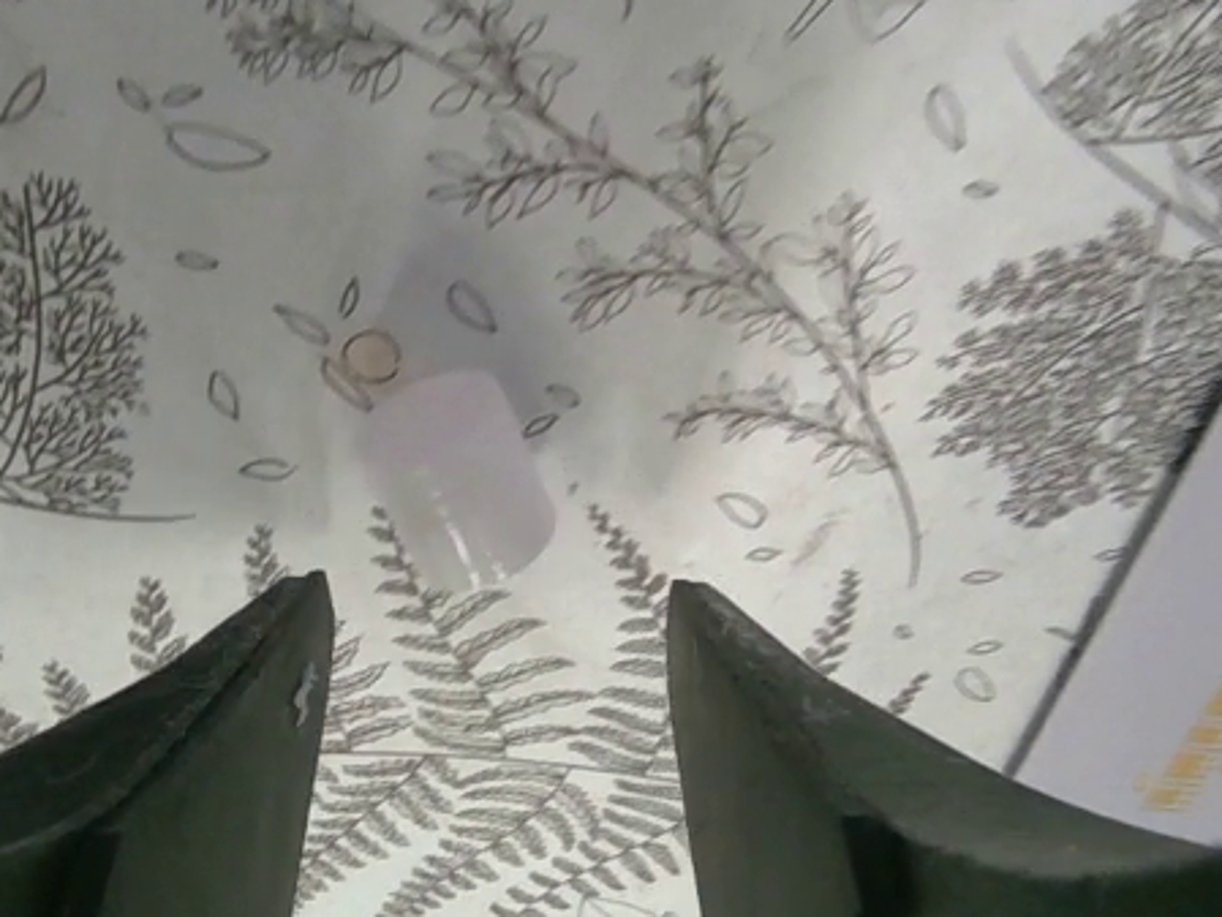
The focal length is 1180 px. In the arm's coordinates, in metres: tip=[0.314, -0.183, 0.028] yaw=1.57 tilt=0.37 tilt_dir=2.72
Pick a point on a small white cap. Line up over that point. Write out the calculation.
Small white cap: at (447, 455)
Spot straight below the gripper: (470, 524)
Offset right in the image ≈ -0.003 m
Offset up in the image ≈ 0.012 m
Image right, in the arm's axes = (cos(yaw), sin(yaw)) = (cos(1.57), sin(1.57)) = (0.001, 1.000)
Image up, in the arm's axes = (-sin(yaw), cos(yaw)) = (-1.000, 0.001)
Move = offset right * image right + offset up * image up = -0.003 * (0.001, 1.000) + 0.012 * (-1.000, 0.001) = (-0.012, -0.003) m
Goal = tip + move = (0.314, -0.183) + (-0.012, -0.003) = (0.302, -0.186) m
Length of the move = sqrt((-0.012)^2 + (-0.003)^2) = 0.012 m
Already lined up (within 0.02 m)? 0.012 < 0.02, so yes
